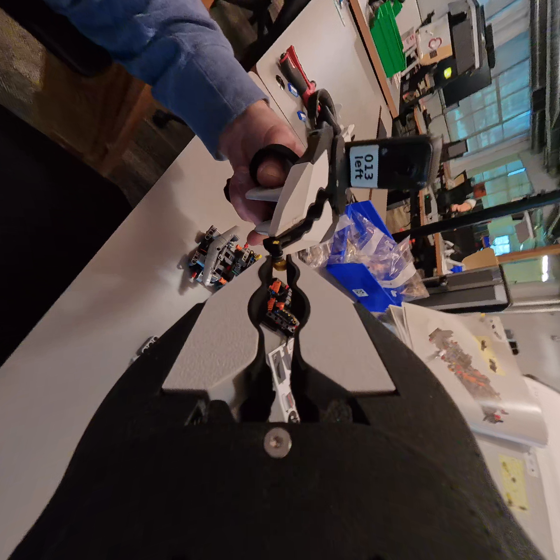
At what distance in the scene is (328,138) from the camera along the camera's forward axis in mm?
195

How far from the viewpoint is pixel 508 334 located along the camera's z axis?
3117mm

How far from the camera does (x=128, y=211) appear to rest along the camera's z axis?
1.262 ft

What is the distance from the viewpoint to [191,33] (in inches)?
8.56

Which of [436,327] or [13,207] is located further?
[436,327]

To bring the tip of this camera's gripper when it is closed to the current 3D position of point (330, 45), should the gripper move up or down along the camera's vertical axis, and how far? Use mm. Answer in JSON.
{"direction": "up", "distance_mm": 887}

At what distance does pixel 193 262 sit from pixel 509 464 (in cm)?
55.9

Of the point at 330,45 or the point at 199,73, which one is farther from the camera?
the point at 330,45

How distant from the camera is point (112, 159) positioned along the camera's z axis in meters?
0.78

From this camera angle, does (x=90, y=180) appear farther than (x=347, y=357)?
Yes

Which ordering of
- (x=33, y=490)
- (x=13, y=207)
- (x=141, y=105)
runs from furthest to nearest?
(x=141, y=105) → (x=13, y=207) → (x=33, y=490)

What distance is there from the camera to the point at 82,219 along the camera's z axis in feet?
1.01

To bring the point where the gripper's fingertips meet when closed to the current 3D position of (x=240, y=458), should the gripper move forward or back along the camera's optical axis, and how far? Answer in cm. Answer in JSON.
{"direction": "back", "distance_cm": 10.6}

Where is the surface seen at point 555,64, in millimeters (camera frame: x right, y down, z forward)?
(5172, -4045, 4407)

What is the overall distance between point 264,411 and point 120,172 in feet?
3.59

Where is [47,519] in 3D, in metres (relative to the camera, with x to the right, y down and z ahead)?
(-0.042, 0.043, 0.042)

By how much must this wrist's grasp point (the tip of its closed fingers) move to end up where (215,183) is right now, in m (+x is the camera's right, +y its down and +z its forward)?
(-0.106, -0.144, 0.236)

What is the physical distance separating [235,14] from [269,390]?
2.47 m

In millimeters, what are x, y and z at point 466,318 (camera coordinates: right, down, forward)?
(397, 83, 501)

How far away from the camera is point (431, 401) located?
61 millimetres

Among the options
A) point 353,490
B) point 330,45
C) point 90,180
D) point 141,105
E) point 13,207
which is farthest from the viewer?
point 330,45

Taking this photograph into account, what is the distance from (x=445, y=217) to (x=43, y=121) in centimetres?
586.0

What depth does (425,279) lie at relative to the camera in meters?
0.94

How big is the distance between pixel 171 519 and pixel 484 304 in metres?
0.90

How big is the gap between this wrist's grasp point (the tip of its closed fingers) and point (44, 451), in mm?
269

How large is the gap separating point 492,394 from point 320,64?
103.2 cm

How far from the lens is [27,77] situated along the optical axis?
81.1cm
